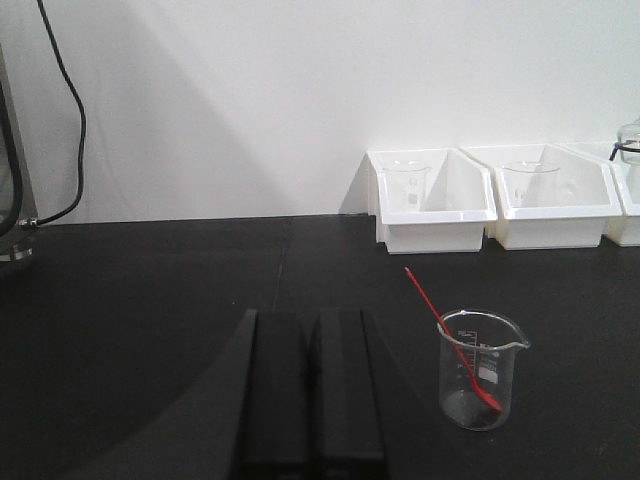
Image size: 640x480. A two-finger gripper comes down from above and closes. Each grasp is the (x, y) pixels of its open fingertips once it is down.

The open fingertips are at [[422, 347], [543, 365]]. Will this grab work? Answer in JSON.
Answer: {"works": true}

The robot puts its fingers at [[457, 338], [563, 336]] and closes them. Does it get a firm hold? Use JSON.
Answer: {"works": false, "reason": "finger_hits_object"}

